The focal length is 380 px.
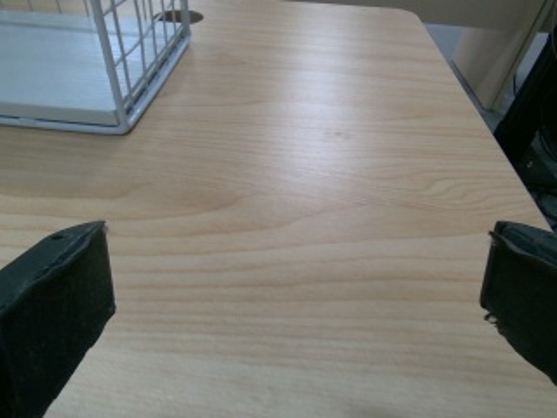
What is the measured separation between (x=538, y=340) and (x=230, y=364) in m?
0.090

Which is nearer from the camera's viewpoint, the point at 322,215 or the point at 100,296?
the point at 100,296

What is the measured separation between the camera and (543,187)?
4.330 feet

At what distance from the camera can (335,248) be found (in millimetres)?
169

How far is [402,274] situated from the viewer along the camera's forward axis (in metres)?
0.161

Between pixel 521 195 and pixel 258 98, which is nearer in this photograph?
pixel 521 195

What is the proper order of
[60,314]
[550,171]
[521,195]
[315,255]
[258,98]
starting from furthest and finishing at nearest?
[550,171] > [258,98] > [521,195] > [315,255] > [60,314]

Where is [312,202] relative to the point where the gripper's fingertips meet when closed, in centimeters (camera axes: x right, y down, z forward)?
(1.2, -0.9, 7.7)

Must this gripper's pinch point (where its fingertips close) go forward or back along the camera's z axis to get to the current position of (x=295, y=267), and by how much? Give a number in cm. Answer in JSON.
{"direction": "forward", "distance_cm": 4.7}

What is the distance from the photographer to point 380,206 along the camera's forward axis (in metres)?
0.190

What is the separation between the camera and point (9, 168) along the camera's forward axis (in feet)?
0.642

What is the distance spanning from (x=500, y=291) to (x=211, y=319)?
0.096 metres

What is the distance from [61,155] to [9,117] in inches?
1.99

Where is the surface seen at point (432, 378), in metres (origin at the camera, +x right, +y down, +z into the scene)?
(0.052, 0.058, 0.130)

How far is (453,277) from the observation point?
0.161 meters

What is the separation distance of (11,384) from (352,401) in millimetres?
100

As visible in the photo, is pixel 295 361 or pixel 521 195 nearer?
pixel 295 361

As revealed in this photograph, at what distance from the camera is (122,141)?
0.219 metres

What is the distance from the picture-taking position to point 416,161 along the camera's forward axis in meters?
0.220

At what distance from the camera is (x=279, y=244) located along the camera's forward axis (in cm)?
16.8

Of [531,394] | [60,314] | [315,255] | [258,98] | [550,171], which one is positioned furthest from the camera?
[550,171]

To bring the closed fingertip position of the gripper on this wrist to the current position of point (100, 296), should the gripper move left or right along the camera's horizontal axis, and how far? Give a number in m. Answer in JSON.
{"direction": "left", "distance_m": 0.043}

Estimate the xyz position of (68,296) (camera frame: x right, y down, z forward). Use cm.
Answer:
(-3.9, 1.6, 6.8)

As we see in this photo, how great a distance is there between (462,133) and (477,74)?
1897 millimetres

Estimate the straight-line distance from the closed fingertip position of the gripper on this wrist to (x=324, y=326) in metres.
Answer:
0.048

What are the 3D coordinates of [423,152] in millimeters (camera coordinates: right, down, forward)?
(86, -33, 227)

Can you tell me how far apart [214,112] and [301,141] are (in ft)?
0.209
